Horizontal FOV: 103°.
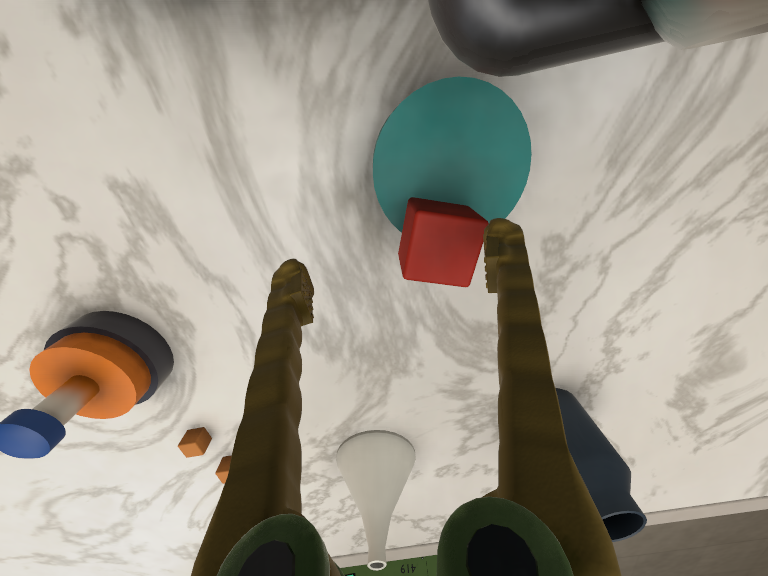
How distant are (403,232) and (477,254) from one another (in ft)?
0.183

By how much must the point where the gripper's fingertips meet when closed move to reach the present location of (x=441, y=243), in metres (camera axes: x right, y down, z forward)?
(0.030, -0.011, 0.016)

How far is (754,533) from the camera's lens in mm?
2487

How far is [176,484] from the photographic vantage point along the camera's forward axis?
1.447 ft

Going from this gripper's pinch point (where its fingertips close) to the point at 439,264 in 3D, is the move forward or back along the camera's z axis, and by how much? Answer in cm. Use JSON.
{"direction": "forward", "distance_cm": 2.2}

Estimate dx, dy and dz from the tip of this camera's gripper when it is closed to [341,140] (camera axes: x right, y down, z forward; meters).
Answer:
(-0.040, -0.103, 0.075)

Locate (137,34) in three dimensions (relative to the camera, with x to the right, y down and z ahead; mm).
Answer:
(-171, -176, 214)

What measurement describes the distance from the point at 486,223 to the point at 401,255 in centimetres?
6.1

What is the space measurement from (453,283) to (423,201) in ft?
0.194

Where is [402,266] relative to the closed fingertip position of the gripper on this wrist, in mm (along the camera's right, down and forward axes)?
(7, 2, 32)

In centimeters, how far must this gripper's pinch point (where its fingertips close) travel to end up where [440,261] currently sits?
3.7

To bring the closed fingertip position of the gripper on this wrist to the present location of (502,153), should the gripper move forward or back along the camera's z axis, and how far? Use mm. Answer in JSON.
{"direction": "forward", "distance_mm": 37}

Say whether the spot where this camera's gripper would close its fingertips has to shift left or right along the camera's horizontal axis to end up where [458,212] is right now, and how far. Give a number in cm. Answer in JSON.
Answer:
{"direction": "right", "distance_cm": 4.1}

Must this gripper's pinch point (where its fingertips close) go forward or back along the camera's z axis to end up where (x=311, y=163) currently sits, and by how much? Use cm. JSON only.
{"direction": "forward", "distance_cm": 8.2}

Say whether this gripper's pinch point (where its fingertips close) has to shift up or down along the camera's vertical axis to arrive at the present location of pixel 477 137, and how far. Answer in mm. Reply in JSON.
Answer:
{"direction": "up", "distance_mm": 84}

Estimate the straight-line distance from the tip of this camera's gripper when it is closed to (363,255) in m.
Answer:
0.123

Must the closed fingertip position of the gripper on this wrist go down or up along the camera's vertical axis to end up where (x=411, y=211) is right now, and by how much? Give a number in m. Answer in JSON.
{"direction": "up", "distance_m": 0.033}

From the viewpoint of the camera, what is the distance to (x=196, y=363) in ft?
1.129

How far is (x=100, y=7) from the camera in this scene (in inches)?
8.13

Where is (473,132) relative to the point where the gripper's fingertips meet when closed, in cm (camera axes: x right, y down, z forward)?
(5.3, -8.7, 3.0)
